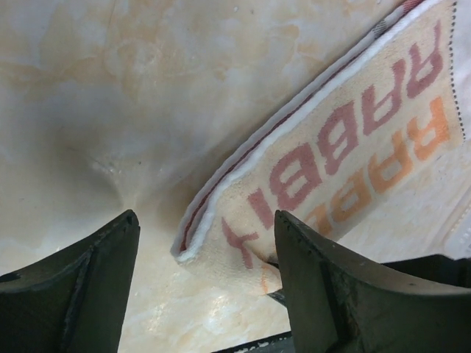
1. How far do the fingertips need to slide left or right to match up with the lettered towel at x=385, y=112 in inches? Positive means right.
5.0
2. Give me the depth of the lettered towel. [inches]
8.8
